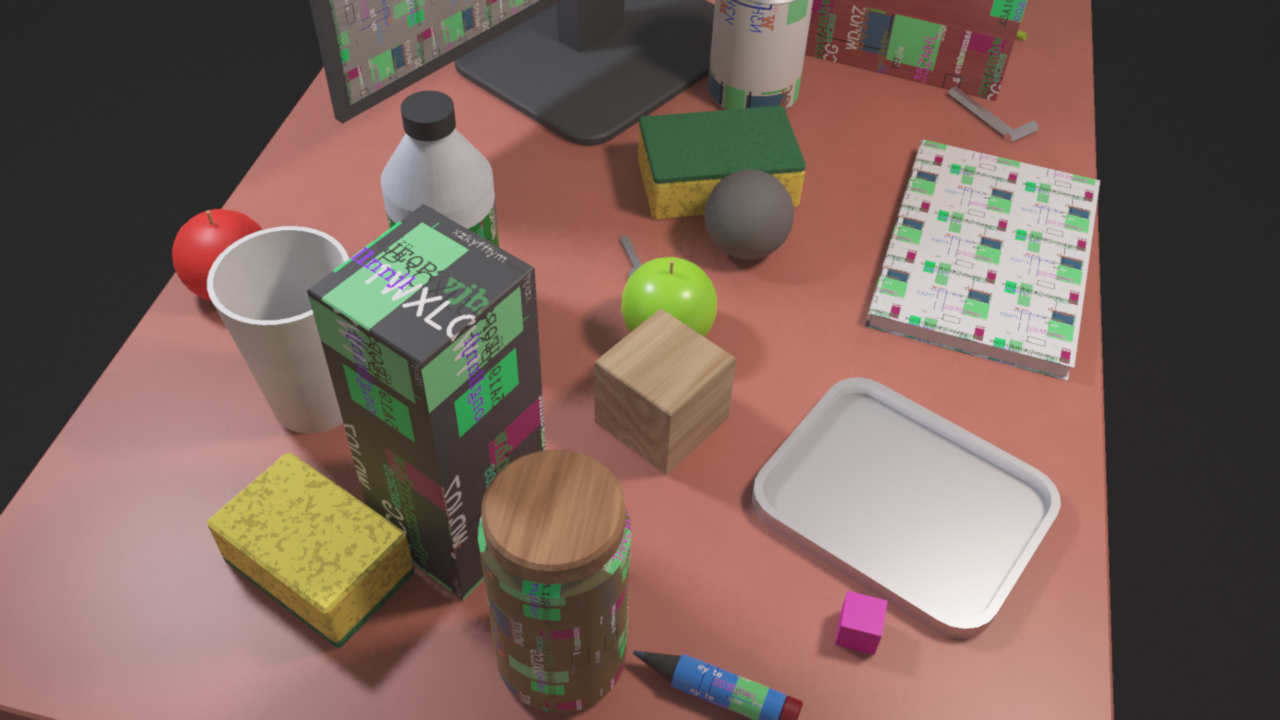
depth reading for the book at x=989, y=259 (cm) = 80.4
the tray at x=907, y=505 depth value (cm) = 68.1
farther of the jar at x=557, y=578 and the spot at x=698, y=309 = spot at x=698, y=309
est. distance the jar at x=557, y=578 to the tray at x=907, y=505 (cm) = 27.0
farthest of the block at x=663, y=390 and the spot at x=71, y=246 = spot at x=71, y=246
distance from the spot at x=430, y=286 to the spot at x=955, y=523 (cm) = 34.6
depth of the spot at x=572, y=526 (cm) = 50.0
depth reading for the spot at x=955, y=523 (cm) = 67.3
